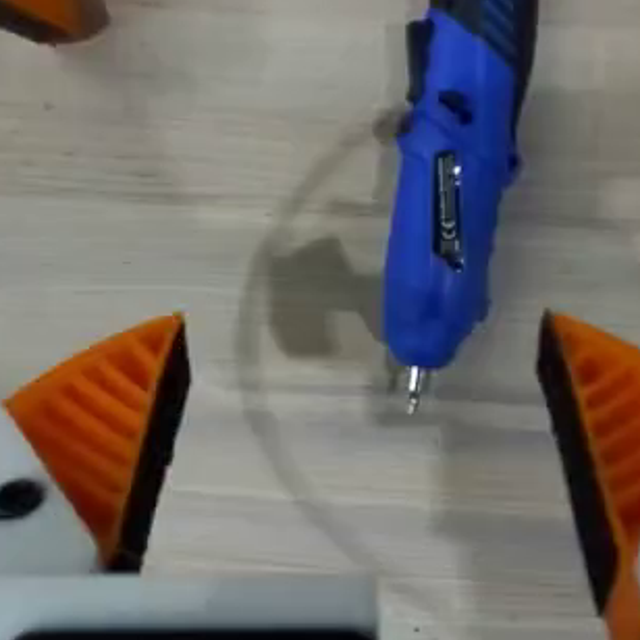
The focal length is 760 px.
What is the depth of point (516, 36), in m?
0.316
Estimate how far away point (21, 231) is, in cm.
37.0
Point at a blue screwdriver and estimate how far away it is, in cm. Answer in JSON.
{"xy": [474, 34], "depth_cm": 31.3}
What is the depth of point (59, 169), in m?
0.365
